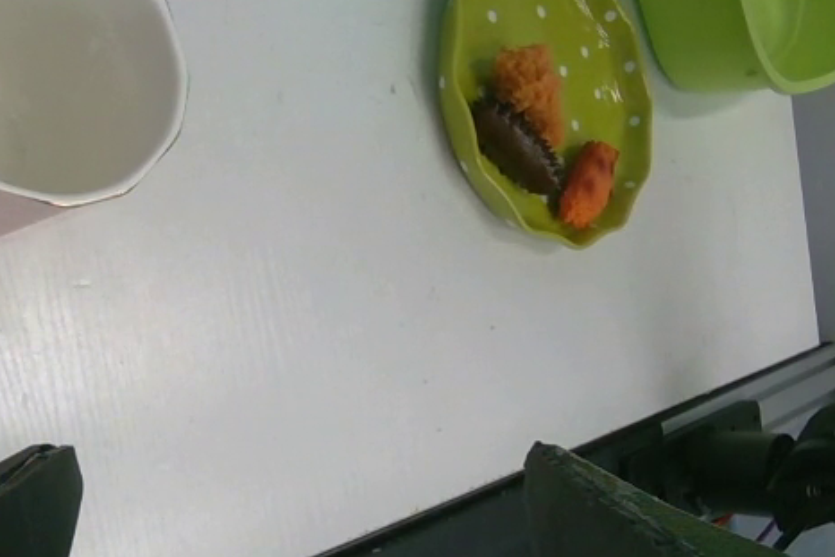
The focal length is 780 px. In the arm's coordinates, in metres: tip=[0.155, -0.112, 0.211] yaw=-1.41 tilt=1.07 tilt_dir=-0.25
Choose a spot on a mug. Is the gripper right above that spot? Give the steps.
Mug: at (24, 59)
Going straight down, the gripper lands at: (11, 433)
Error right in the picture: about -0.012 m
Error up in the picture: about 0.132 m
Picture right, in the arm's axes = (cos(yaw), sin(yaw)) = (cos(-1.41), sin(-1.41)) = (0.160, -0.987)
Picture up, in the arm's axes = (-sin(yaw), cos(yaw)) = (0.987, 0.160)
Move = error right * picture right + error up * picture up = -0.012 * (0.160, -0.987) + 0.132 * (0.987, 0.160) = (0.128, 0.033) m
New position = tip + move = (0.155, -0.112) + (0.128, 0.033) = (0.283, -0.079) m
Distance to move = sqrt(0.128^2 + 0.033^2) = 0.132 m
Lined up (within 0.02 m)? 0.132 >= 0.02, so no
